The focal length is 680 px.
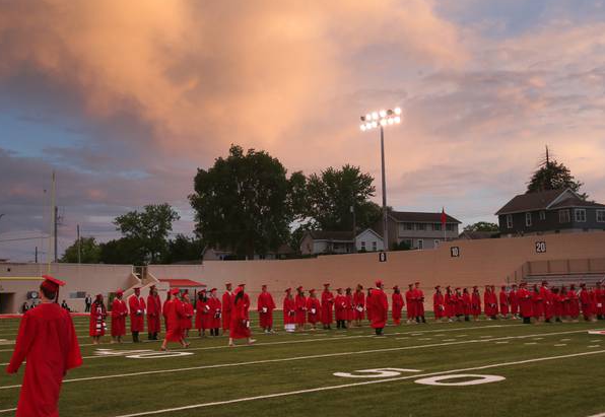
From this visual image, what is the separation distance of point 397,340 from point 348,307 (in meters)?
7.75

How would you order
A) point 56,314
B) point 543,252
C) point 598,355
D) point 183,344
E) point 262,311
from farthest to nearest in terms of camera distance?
point 543,252
point 262,311
point 183,344
point 598,355
point 56,314

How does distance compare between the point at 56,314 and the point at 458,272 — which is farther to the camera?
the point at 458,272

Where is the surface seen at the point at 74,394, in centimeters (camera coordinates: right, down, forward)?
(-351, 287, 1069)

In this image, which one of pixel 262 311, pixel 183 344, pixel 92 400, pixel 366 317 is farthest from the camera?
pixel 366 317

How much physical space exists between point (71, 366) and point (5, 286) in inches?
1930

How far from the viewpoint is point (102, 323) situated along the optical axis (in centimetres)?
2155

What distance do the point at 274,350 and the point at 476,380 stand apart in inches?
302

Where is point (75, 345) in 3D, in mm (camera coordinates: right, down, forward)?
(-2473, 1495, 7551)

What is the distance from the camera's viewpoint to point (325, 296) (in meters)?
27.2

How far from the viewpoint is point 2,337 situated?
82.8 ft

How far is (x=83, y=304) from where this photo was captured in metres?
55.0

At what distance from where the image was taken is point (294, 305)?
87.5 feet

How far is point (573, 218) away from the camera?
2732 inches

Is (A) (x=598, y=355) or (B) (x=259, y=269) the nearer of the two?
(A) (x=598, y=355)

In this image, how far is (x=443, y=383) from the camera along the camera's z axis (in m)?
10.6

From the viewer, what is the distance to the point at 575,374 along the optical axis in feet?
36.6

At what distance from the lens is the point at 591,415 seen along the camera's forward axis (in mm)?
7786

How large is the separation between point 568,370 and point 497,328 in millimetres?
13006

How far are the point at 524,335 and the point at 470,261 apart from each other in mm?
27395

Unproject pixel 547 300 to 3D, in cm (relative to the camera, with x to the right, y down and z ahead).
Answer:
(1004, 379, 2733)

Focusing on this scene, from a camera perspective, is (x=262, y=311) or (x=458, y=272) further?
(x=458, y=272)

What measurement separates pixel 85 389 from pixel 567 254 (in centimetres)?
3746
